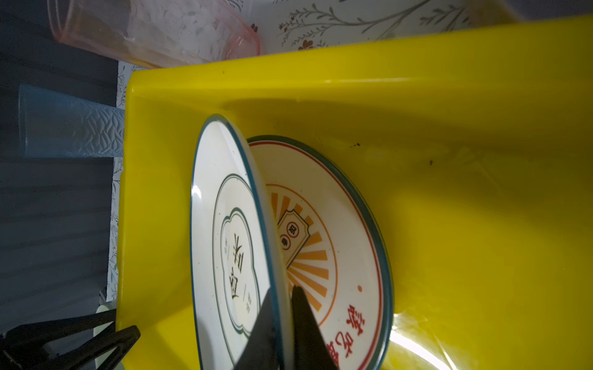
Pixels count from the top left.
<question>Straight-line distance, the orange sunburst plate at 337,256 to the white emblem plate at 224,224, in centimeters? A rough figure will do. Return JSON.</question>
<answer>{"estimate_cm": 9}</answer>
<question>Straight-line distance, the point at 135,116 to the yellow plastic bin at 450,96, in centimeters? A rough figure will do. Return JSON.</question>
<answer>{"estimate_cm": 20}</answer>
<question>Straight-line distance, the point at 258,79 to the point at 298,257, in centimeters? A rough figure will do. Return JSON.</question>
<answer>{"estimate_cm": 13}</answer>
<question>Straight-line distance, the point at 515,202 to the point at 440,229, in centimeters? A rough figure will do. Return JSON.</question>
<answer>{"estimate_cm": 4}</answer>
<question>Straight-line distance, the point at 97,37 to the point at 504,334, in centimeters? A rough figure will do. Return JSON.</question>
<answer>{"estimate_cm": 28}</answer>
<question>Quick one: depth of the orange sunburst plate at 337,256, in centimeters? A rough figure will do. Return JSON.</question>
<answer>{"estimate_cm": 15}</answer>
